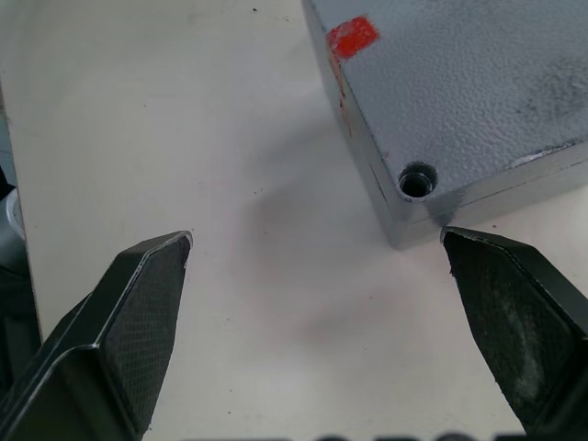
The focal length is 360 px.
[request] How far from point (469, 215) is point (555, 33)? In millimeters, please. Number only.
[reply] 47
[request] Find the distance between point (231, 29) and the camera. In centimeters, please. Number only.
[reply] 17
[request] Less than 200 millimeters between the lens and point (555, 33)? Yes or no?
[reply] yes
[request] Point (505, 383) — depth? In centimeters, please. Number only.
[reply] 7
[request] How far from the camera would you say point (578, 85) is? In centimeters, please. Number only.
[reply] 8
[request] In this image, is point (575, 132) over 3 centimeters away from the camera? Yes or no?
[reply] yes
